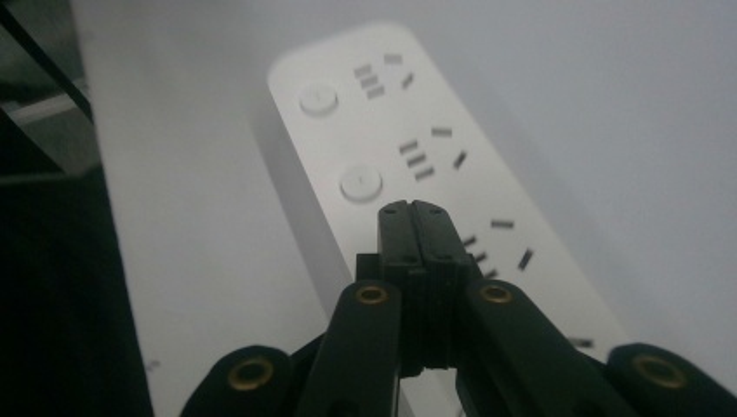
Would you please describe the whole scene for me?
A white power strip with dark socket slots and round buttons lies on a plain pale surface. The black jaws of a gripper reach in from the bottom and cover part of it. The left edge of the view is dark, and the picture is slightly blurry.
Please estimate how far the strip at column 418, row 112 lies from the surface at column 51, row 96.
around 144.4 centimetres
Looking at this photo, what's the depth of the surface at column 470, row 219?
around 12.8 centimetres
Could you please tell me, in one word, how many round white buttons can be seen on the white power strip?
Two
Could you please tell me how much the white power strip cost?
I'm sorry, but I can't tell its price from the photo.
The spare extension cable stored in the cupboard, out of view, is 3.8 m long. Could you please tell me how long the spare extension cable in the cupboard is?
The spare extension cable is 3.8 m long.
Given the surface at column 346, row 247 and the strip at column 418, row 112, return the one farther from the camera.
the strip at column 418, row 112
